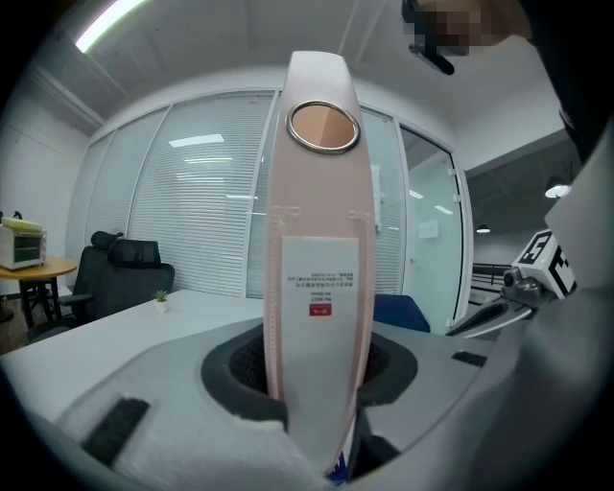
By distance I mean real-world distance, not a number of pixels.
Distance from pixel column 200, row 127 to pixel column 194, row 204?
Answer:
Approx. 68.3 cm.
Depth of pixel column 200, row 255 from the viewer?
Answer:
Approx. 76.3 cm.
camera distance: pixel column 295, row 367 less than pixel column 194, row 204? True or false?
Answer:
True.
Could you work out the distance between pixel column 311, row 213 and pixel column 200, row 255?
Answer:
Approx. 96.2 cm.
